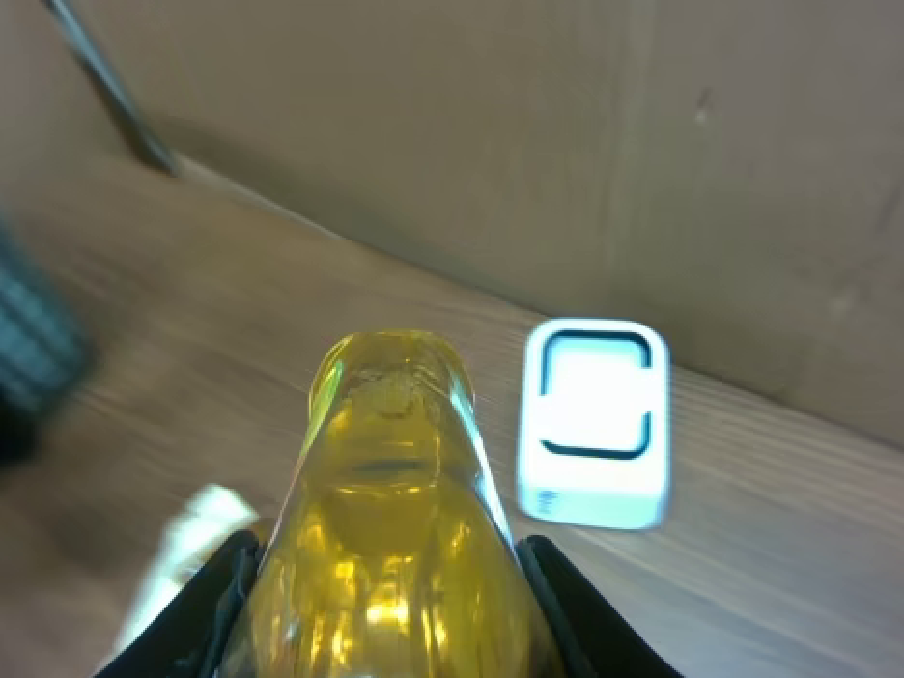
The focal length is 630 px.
Measure the white barcode scanner for me, longest side. Tell me briefly.
Looks like 13.6 cm.
how wide the white barcode scanner is? Tell me briefly.
Close to 9.1 cm.
